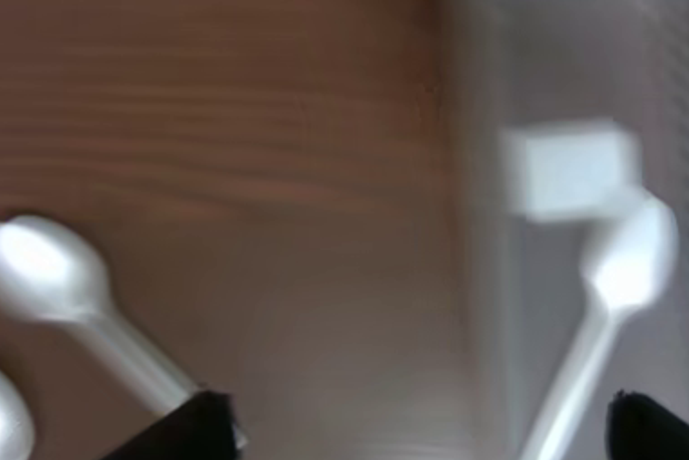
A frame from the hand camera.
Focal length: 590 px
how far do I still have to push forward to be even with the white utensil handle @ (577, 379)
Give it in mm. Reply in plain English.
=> In the pointing direction, the distance still to close between the jaws and the white utensil handle @ (577, 379) is 172 mm.
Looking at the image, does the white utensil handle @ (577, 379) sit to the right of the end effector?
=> yes
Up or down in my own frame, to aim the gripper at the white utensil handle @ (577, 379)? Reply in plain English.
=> To aim directly at the white utensil handle @ (577, 379), the end effector must shift, in its own frame, down.
